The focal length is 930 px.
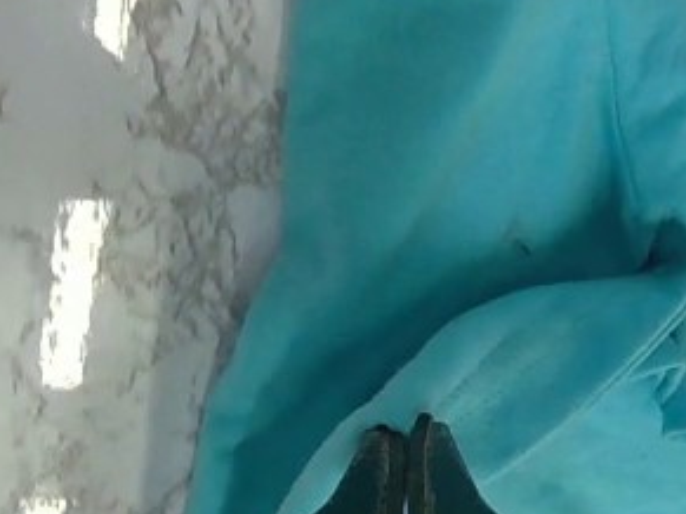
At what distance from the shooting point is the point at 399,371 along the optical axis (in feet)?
0.603

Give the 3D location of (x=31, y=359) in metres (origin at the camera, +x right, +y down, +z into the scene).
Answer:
(-0.057, 0.019, 0.173)

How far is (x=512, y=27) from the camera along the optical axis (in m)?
0.167

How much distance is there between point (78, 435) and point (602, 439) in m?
0.127

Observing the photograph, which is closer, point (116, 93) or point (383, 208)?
point (116, 93)

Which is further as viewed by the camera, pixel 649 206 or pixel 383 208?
pixel 649 206

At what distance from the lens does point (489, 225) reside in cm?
18.9

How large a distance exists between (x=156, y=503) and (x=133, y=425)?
0.079ft

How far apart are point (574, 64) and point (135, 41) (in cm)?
8.2

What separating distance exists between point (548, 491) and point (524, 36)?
0.126 m

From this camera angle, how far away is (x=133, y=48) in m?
0.154

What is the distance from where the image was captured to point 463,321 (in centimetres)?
18.6

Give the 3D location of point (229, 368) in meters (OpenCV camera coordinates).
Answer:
(-0.023, 0.023, 0.191)

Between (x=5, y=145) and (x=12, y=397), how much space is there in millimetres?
50

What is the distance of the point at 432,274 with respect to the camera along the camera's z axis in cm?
18.8

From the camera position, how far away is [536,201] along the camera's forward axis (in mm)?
191

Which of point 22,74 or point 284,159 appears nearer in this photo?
point 22,74

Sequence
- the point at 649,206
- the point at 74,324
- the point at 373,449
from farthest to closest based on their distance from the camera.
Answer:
the point at 649,206, the point at 74,324, the point at 373,449

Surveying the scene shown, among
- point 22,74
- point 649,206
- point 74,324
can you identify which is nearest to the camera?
point 22,74

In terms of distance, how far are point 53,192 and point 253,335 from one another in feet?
0.160

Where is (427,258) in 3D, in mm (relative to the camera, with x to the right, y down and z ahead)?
(17, 0, 186)

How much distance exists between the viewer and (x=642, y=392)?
0.714 ft

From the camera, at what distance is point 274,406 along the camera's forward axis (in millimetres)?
195
